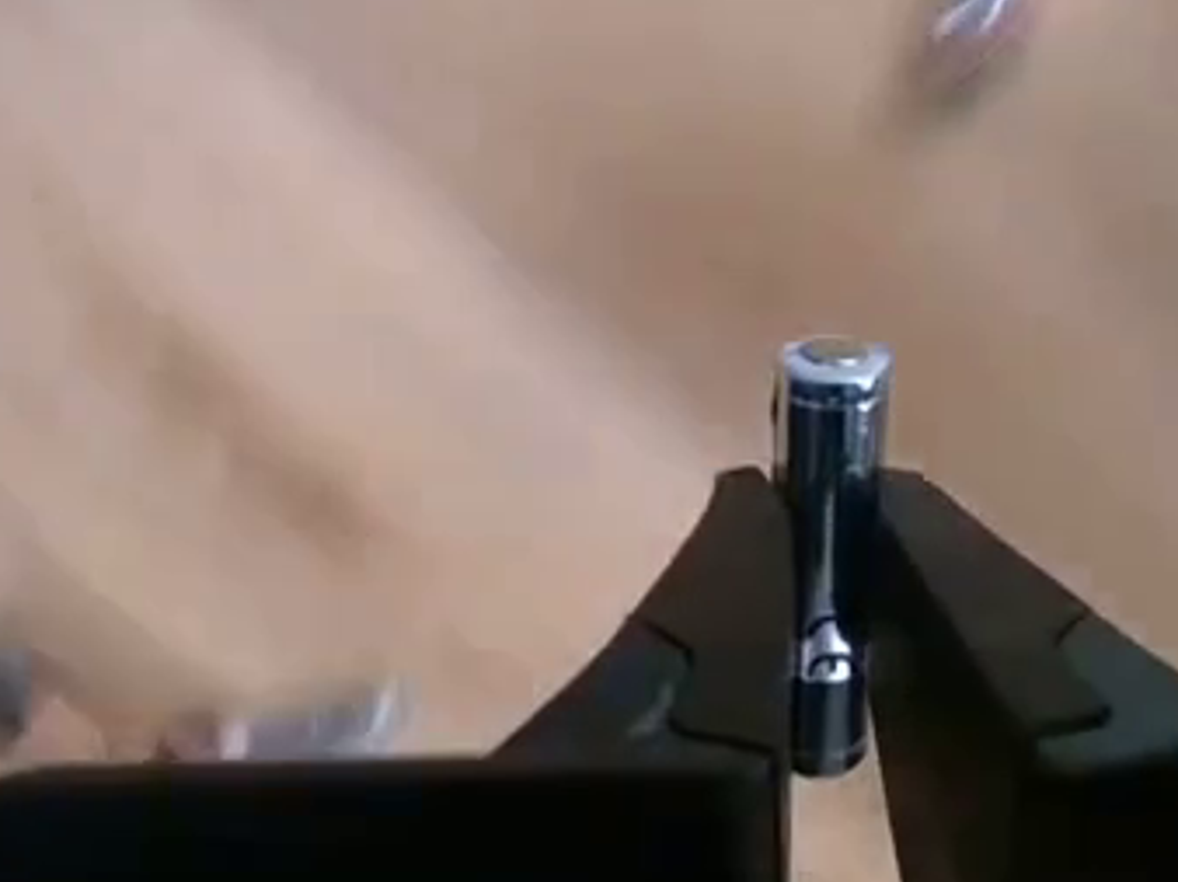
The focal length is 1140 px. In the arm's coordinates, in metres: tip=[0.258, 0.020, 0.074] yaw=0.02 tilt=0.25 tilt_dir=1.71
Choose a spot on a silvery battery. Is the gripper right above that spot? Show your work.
Silvery battery: pixel (831, 413)
Spot straight below the gripper: (799, 381)
Offset right in the picture ≈ -0.001 m
Offset up in the picture ≈ 0.014 m (measured parallel to the ground, though from here the point appears below the landing spot)
Picture right, in the arm's axes = (cos(yaw), sin(yaw)) = (cos(0.02), sin(0.02)) = (1.000, 0.020)
Picture up, in the arm's axes = (-sin(yaw), cos(yaw)) = (-0.020, 1.000)
Move = offset right × picture right + offset up × picture up = -0.001 × (1.000, 0.020) + 0.014 × (-0.020, 1.000) = (-0.001, 0.014) m
New position = tip + move = (0.258, 0.020) + (-0.001, 0.014) = (0.257, 0.034) m
Length of the move = √((-0.001)² + 0.014²) = 0.014 m
Lined up (within 0.02 m)? 0.014 < 0.02, so yes
